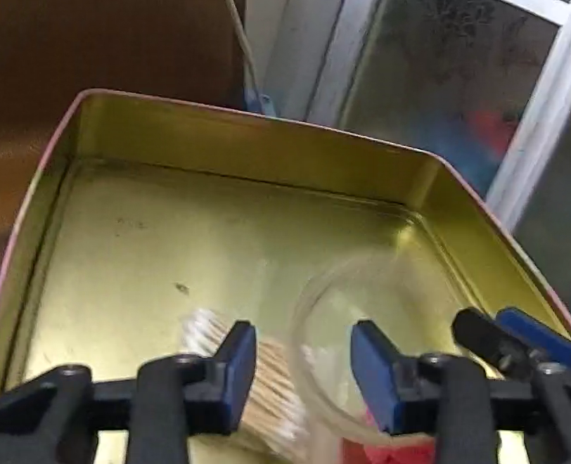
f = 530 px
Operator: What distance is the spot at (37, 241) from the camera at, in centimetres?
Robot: approx. 26.7 centimetres
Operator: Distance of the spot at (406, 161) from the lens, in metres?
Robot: approx. 0.434 metres
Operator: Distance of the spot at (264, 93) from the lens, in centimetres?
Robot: approx. 64.9 centimetres
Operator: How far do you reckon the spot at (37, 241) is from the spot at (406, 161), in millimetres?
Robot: approx. 299 millimetres
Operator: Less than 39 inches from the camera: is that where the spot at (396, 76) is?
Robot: yes
